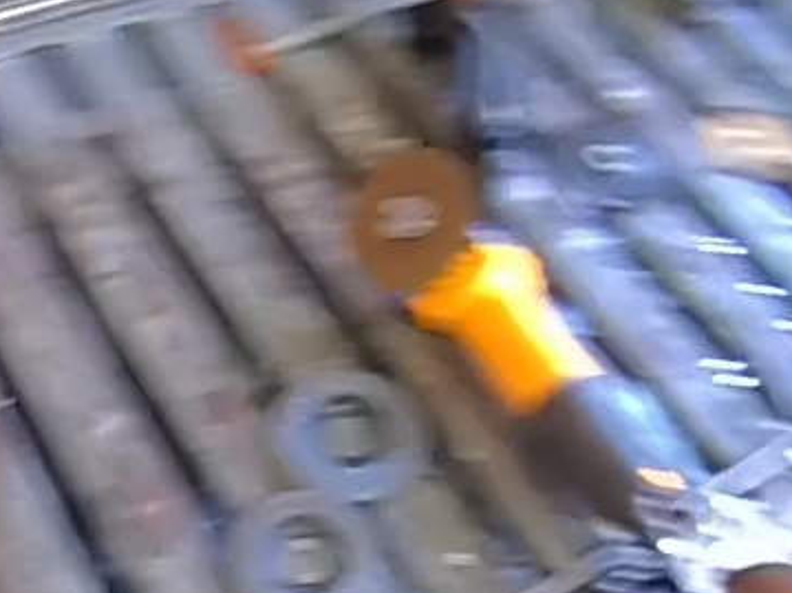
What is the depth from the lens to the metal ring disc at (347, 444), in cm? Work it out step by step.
Edges: (269, 434), (423, 434)
Actual span across the view ≈ 10.0 cm
Span in pixels = 423 - 269 = 154 px
Focal length ≈ 1240 px
Distance = focal length * actual span / span in pixels = 1240 * 10.0 / 154 = 80.5 cm
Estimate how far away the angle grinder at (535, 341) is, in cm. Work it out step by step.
Edges: (373, 167), (648, 532)
Actual span across the view ≈ 29.7 cm
Span in pixels = sqrt((648 - 373)^2 + (532 - 167)^2) = 457 px
Distance = focal length * actual span / span in pixels = 1240 * 29.7 / 457 = 80.6 cm
